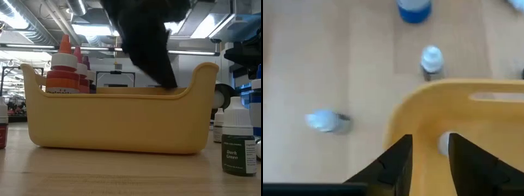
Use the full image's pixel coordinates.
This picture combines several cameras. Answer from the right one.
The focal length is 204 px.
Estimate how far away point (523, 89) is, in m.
0.119
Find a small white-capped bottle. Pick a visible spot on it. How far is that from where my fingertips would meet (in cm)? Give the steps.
Where the fingertips would meet: pixel (433, 143), depth ≈ 11.0 cm
Small white-capped bottle: pixel (443, 142), depth ≈ 17.6 cm
Ahead = object depth - fingertip depth = 17.6 - 11.0 = 6.6 cm
Right of the fingertips ≈ 1.5 cm
Down from the fingertips ≈ 1.1 cm
Total distance = sqrt(ahead^2 + right^2 + down^2) = sqrt(6.6^2 + 1.5^2 + 1.1^2) = 6.9 cm
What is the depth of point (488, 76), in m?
0.197
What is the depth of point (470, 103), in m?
0.155
